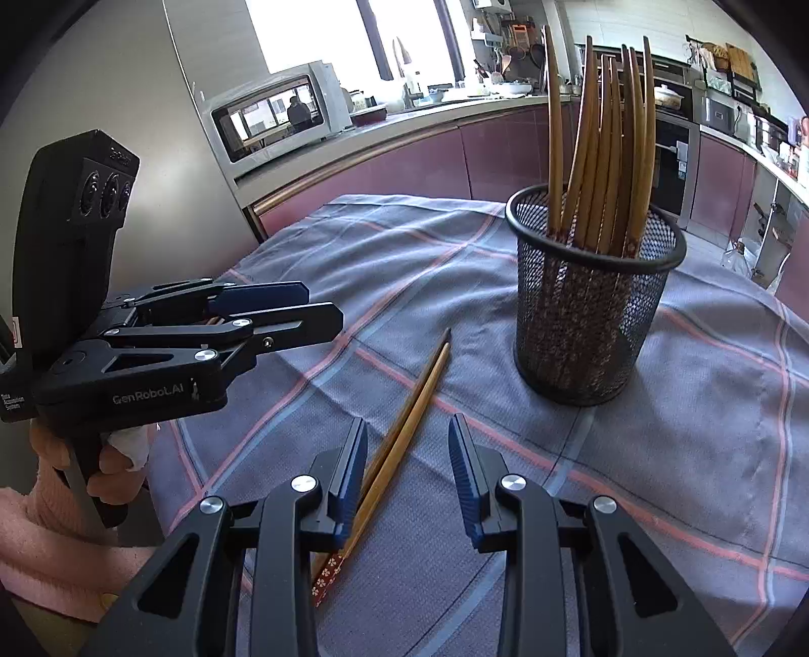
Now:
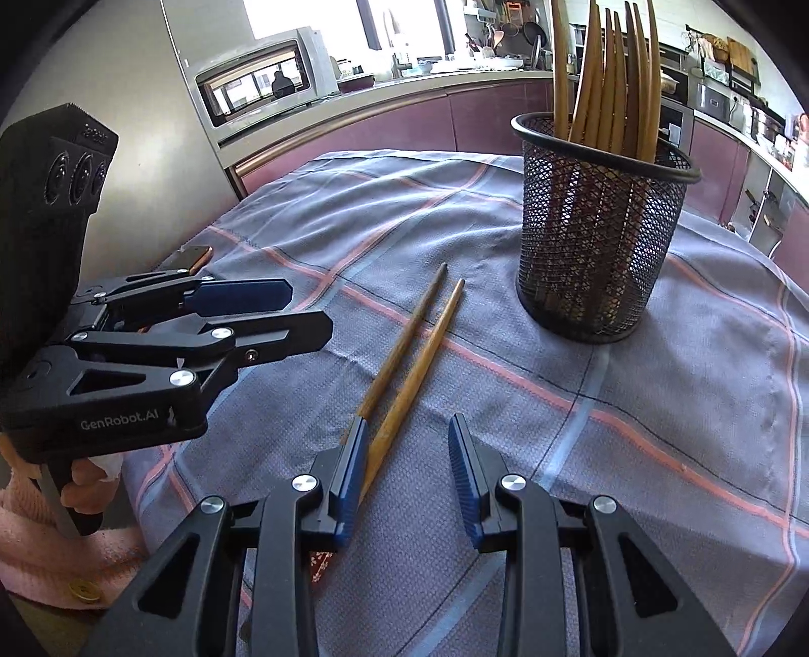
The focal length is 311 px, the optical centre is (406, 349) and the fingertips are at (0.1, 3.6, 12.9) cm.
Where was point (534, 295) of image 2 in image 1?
[527, 363]
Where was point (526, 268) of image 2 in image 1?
[521, 338]
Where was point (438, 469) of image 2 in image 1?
[435, 518]
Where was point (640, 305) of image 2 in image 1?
[627, 368]
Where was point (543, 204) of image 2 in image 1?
[535, 287]
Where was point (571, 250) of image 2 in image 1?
[561, 325]
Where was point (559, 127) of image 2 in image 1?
[554, 203]
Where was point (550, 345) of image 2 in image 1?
[539, 410]
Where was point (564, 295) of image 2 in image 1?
[553, 365]
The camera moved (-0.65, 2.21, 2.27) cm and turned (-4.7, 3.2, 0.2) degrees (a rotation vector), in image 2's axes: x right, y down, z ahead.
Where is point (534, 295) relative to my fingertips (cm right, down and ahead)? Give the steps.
Same point in image 1: (527, 363)
Lens distortion: too large to triangulate
Estimated depth ~ 15.3 cm
Right of the camera ~ 6.8 cm
Down from the camera ~ -2.9 cm
From the fingertips = (right, down, depth) - fingertips = (6.8, -2.9, 15.3) - (0.1, 3.6, 12.9) = (6.7, -6.5, 2.4) cm
Between the fingers? no
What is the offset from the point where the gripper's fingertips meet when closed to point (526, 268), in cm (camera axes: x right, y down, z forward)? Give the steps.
Same point in image 1: (521, 338)
Lens distortion: too large to triangulate
Estimated depth ~ 15.2 cm
Right of the camera ~ 6.4 cm
Down from the camera ~ -4.3 cm
From the fingertips = (right, down, depth) - fingertips = (6.4, -4.3, 15.2) - (0.1, 3.6, 12.9) = (6.3, -7.9, 2.3) cm
Between the fingers? no
